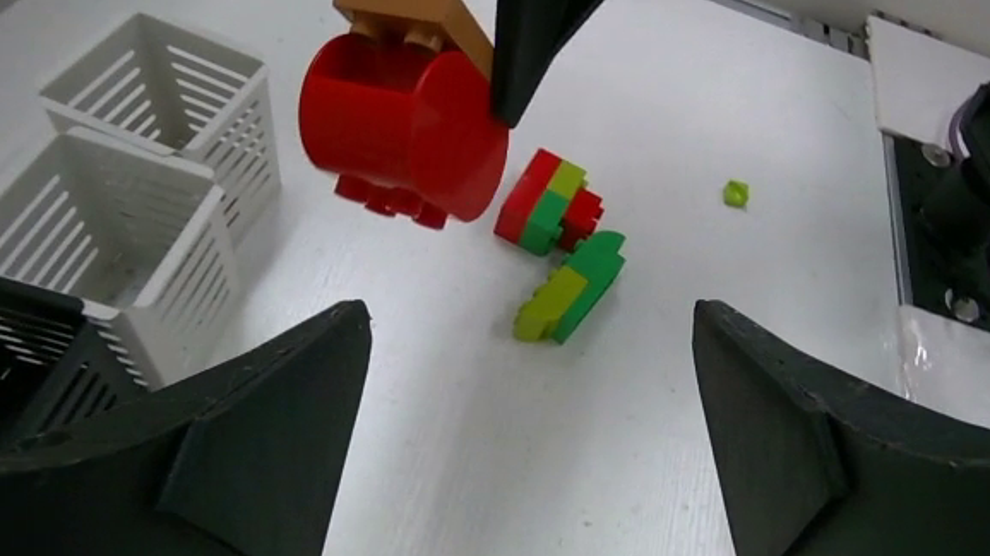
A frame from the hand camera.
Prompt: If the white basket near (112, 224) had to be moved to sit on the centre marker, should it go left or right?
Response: right

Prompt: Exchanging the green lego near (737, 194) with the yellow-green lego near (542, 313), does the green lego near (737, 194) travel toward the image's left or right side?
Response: left

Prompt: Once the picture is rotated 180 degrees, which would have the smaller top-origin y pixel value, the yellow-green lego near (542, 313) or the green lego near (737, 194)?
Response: the yellow-green lego

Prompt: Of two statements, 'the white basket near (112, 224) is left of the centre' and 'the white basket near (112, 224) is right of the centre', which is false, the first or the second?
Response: the second

